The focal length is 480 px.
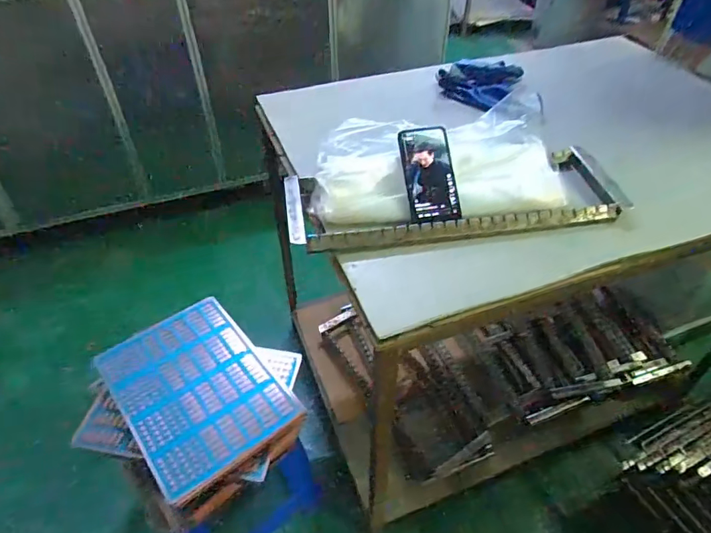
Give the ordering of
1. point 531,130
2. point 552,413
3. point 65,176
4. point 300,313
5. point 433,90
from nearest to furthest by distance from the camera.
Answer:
point 552,413, point 531,130, point 433,90, point 300,313, point 65,176

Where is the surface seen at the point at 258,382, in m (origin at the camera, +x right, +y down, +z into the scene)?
(-0.172, 0.206, 0.857)

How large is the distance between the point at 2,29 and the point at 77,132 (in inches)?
13.58

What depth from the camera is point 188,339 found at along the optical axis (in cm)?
89.1

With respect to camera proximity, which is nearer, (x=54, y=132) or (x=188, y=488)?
(x=188, y=488)

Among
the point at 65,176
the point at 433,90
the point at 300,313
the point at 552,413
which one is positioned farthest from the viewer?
the point at 65,176

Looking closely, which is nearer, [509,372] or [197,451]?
[509,372]

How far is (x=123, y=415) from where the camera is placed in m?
0.794

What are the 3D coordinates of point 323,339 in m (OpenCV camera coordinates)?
(-0.096, 0.218, 1.433)

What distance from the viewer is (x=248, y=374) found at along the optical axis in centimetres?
86.6

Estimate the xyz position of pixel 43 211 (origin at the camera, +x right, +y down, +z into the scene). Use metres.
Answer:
(-1.106, -0.194, 1.707)

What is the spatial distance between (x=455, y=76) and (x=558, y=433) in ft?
2.635

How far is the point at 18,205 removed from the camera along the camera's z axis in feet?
5.481

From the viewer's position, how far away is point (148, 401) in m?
0.812

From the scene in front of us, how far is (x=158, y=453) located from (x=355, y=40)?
168.1 centimetres

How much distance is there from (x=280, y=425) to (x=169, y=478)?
0.597ft

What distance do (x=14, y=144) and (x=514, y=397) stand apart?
1.761 m

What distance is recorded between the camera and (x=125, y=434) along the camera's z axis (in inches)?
31.79

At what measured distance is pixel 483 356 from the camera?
2.175 feet

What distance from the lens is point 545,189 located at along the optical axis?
0.777 meters

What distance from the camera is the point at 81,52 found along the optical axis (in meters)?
1.554

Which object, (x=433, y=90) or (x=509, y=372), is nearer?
(x=509, y=372)

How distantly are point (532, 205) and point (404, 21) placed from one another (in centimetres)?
138.1
